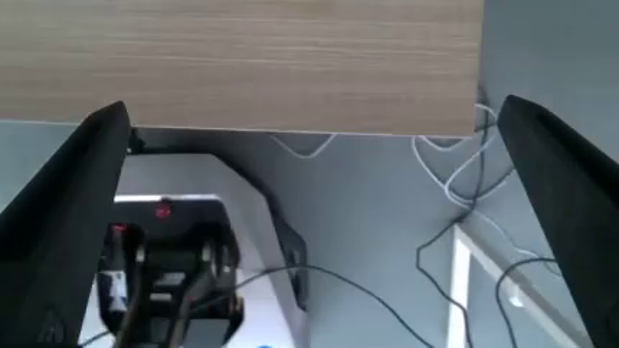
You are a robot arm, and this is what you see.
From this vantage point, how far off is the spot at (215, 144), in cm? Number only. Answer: 116.8
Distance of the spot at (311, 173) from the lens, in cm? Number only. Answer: 118.1
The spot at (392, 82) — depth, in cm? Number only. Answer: 43.2
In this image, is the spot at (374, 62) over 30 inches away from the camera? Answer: nope
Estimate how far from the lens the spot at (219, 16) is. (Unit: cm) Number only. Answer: 42.1
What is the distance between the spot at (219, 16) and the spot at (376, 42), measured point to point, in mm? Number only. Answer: 146
